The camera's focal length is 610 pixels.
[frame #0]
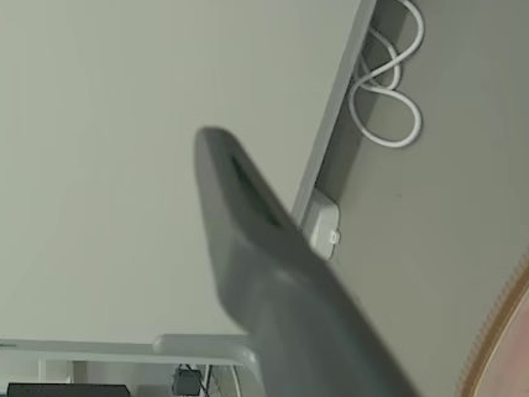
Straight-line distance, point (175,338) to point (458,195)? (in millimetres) 521
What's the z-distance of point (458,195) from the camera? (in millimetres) 773
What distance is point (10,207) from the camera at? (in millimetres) 804
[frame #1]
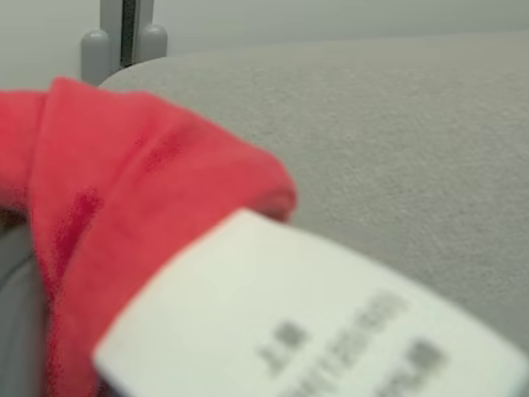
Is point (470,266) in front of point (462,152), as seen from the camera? Yes.
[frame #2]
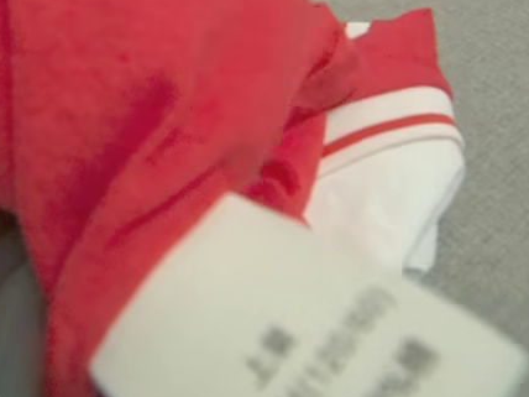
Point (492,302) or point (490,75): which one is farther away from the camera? point (490,75)
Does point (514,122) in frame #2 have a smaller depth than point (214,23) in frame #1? Yes.
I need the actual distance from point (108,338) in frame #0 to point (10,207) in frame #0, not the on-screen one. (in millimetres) 317
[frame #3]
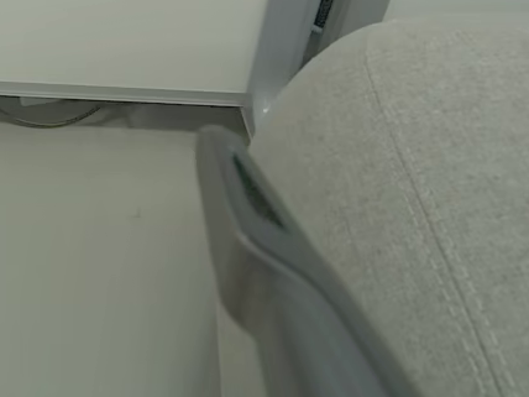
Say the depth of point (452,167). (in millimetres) 274
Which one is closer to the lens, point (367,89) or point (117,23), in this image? point (367,89)
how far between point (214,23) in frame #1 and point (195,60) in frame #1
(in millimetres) 318
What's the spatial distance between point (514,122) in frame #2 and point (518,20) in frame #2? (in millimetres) 86
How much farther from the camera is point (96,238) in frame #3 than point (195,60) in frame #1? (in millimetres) 96
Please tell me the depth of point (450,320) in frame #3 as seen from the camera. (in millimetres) 233
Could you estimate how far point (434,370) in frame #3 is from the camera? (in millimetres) 226
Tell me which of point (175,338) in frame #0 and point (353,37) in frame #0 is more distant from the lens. point (175,338) in frame #0
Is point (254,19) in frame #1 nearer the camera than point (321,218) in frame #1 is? No.
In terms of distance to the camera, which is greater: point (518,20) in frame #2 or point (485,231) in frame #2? point (518,20) in frame #2
